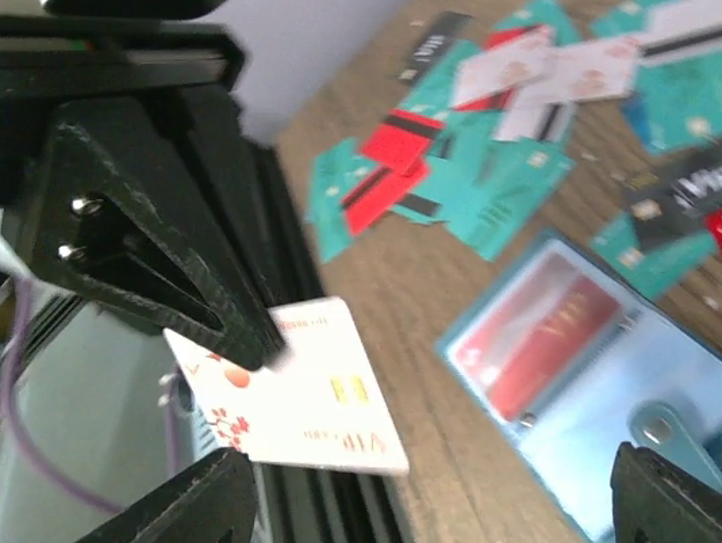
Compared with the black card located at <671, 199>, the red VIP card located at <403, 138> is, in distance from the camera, farther.
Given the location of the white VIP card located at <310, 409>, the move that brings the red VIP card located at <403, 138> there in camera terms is 0.6 in left, 6.5 in down and 12.0 in back.
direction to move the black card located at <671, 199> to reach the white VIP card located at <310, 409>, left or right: left
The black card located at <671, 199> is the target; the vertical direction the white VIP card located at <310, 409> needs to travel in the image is up.
